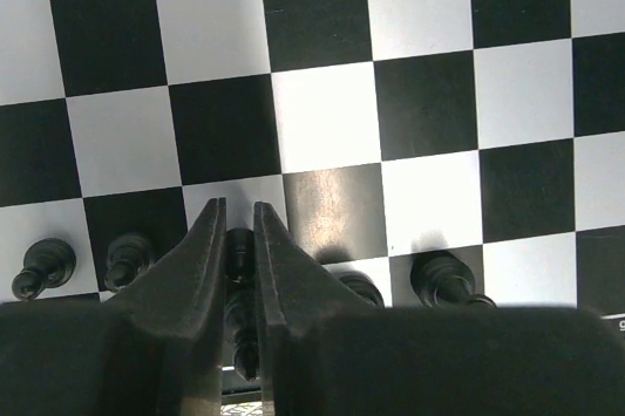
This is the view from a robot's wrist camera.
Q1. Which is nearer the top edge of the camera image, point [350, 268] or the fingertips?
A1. the fingertips

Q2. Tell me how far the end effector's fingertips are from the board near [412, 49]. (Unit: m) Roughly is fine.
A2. 0.07

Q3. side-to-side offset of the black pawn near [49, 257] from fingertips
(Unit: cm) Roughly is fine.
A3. left: 6

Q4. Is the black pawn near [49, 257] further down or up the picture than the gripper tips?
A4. down

